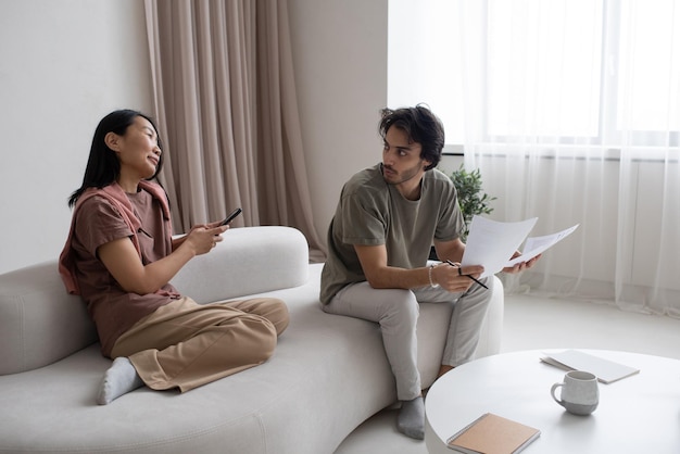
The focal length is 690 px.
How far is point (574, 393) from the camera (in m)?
1.548
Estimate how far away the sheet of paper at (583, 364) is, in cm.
183.4
